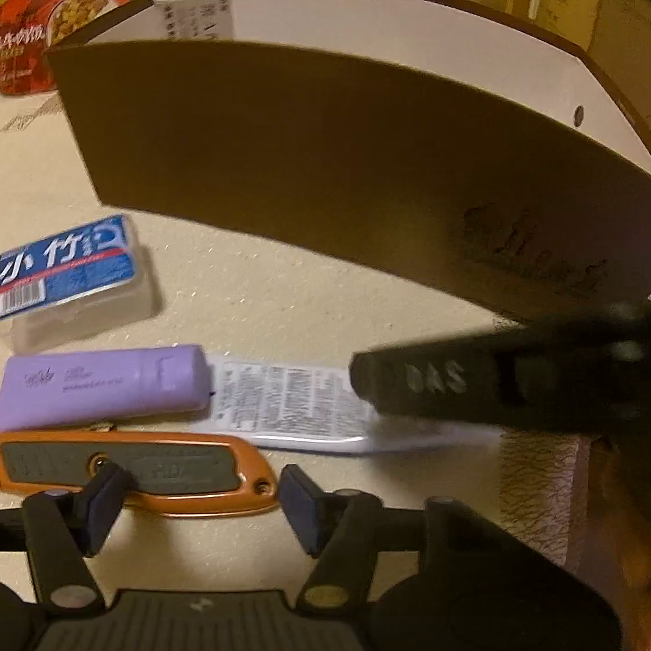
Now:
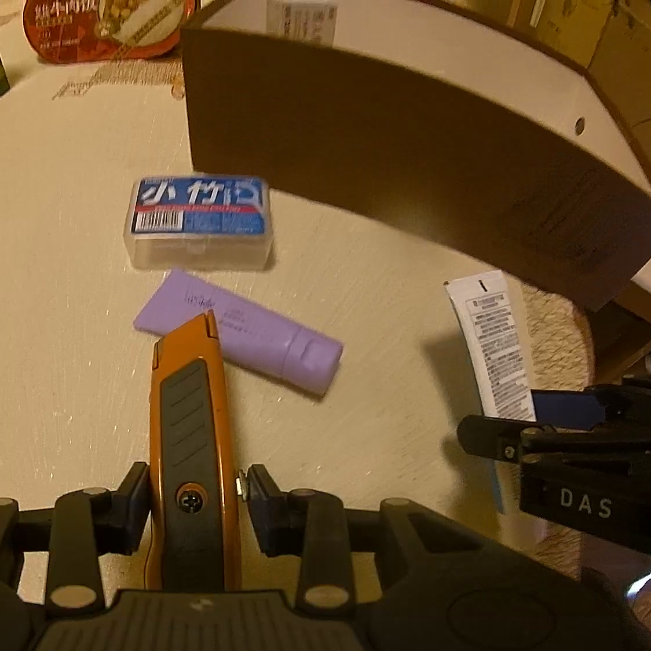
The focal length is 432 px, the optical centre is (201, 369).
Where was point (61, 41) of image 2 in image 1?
[15, 73]
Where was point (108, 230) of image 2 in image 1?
hidden
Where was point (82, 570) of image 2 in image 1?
on the gripper
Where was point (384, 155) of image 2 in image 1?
[287, 164]
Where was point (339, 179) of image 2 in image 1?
[245, 200]
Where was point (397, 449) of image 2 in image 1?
[277, 540]
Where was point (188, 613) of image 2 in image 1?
on the gripper
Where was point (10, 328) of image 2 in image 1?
out of view
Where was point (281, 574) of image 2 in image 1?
out of view
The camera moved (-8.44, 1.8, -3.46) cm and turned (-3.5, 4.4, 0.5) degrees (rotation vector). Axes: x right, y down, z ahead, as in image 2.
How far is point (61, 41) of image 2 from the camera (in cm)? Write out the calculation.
Match in image 1: (15, 73)
Lens distortion: too large to triangulate
Estimated depth ≈ 37.6 cm
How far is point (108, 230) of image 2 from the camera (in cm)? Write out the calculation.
Match in image 1: hidden, so can't triangulate
Estimated depth ≈ 27.6 cm
